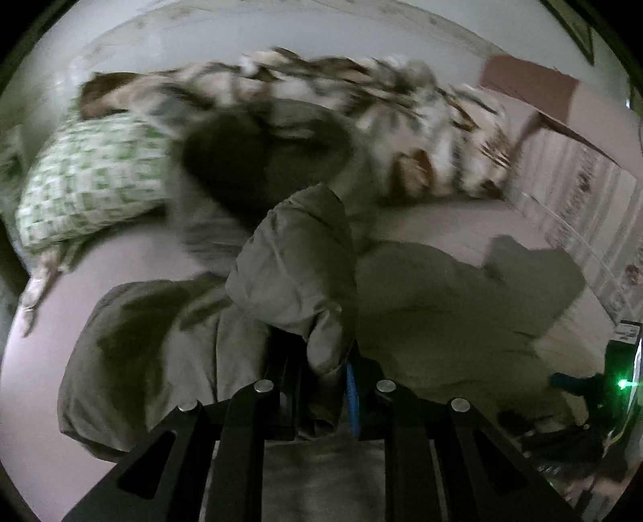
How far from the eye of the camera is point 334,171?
31.4 centimetres

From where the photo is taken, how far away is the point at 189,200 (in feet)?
0.82

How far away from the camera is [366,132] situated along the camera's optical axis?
1.310ft

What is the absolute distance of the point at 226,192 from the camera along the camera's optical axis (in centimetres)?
30.9

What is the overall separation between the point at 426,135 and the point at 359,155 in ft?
0.85

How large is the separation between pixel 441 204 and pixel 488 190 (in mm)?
145

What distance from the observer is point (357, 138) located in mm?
276

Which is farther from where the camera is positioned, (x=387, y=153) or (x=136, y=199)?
(x=387, y=153)

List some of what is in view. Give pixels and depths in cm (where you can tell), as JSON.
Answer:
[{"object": "coat", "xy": [442, 301]}, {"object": "green pillow", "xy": [93, 177]}, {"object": "bed", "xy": [121, 257], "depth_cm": 32.8}]

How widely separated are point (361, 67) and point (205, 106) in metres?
0.34

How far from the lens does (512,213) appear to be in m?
0.52

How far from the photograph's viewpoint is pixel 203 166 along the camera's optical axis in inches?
10.22

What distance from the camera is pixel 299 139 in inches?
11.10

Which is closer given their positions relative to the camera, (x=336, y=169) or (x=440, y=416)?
(x=440, y=416)

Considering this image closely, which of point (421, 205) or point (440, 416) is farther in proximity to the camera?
point (421, 205)

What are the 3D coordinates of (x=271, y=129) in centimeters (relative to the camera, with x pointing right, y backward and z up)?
(-6.3, -27.0, 18.2)

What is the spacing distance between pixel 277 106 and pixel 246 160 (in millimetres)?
84

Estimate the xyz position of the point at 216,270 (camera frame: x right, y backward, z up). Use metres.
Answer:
(-0.127, -0.280, 0.004)
